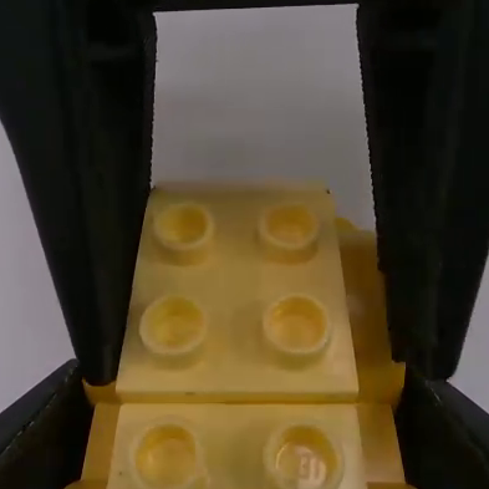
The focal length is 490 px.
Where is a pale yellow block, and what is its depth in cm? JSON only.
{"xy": [213, 260], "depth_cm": 7.3}
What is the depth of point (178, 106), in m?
0.163
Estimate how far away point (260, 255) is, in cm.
7.4
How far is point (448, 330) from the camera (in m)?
0.064
